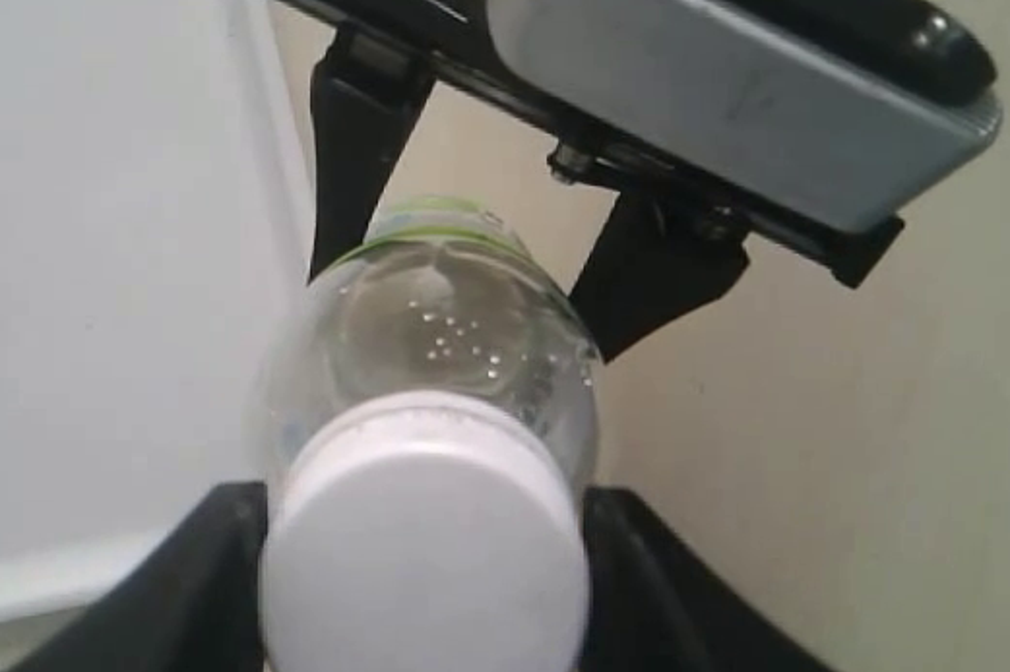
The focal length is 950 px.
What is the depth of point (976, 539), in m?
0.331
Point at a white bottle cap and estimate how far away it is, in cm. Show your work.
Location: (423, 593)
Edge pixels: (262, 576), (588, 576)
Apparent size = 588 - 262 = 326 px
Physical size ≈ 3.2 cm
Depth = focal length · physical size / apparent size = 950 · 3.2 / 326 = 9.3 cm
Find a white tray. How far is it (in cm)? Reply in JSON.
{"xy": [59, 202], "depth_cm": 35.0}
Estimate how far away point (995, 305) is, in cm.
32.8
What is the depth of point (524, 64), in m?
0.144
